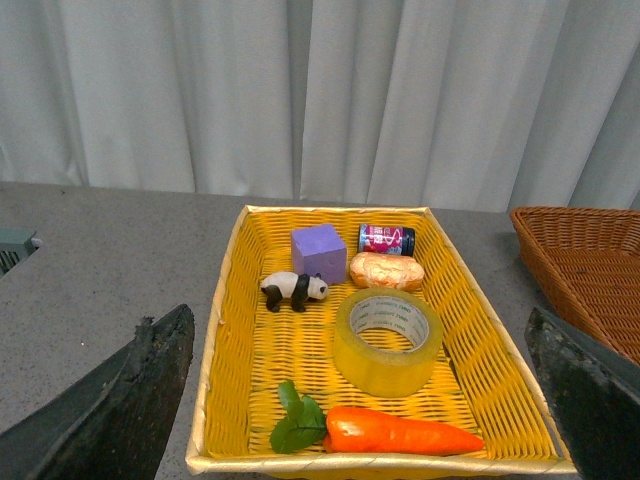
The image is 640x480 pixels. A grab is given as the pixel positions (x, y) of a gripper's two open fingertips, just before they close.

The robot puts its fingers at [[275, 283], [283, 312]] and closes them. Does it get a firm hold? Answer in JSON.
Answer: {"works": true}

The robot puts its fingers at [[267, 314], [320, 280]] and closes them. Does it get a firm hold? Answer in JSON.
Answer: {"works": false, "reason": "blocked"}

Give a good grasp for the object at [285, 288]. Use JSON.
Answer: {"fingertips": [[258, 297], [332, 297]]}

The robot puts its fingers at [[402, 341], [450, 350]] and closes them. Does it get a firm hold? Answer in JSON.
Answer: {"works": true}

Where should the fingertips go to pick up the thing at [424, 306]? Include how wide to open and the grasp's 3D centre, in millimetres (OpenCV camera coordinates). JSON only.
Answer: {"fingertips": [[407, 348], [447, 356]], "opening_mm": 41, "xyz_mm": [112, 110, 414]}

